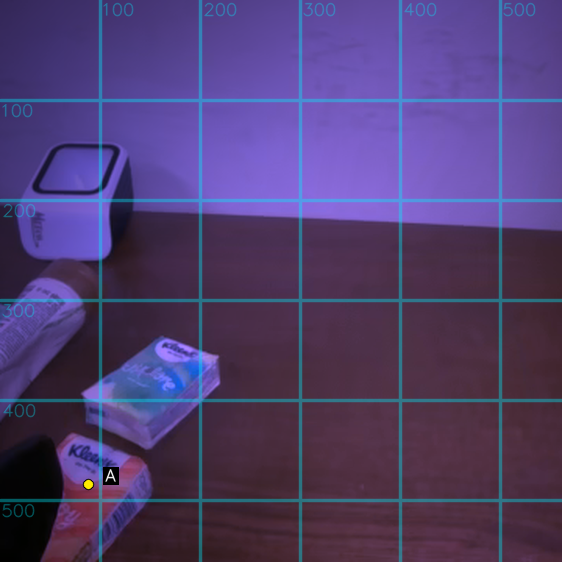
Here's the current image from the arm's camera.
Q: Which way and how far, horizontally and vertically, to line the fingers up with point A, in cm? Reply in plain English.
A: The sideways and vertical offset from the gripper's axis to point A is 11.4 cm left and 13.1 cm down.
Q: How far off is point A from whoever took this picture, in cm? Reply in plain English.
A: From the lens, point A is about 25.7 cm away.
